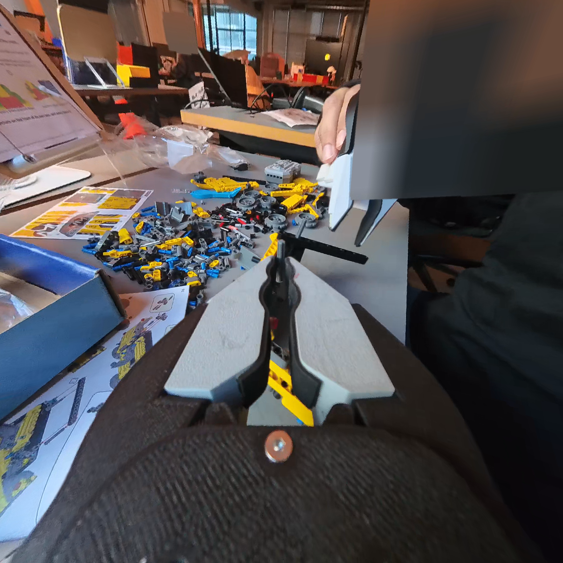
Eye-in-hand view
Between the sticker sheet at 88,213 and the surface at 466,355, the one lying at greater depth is the sticker sheet at 88,213.
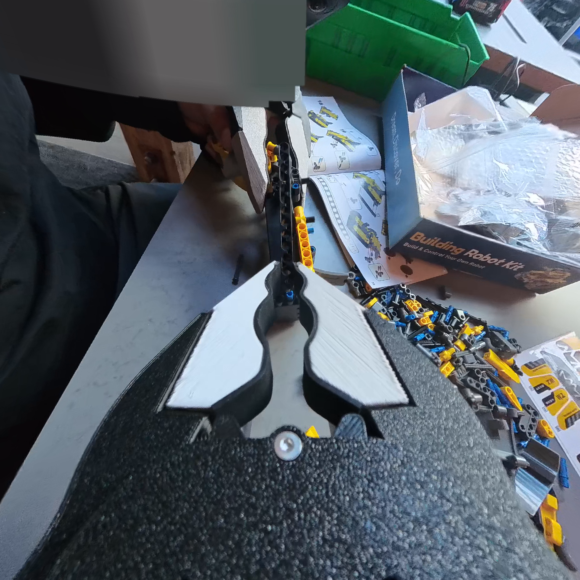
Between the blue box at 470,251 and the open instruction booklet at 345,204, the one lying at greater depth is the open instruction booklet.
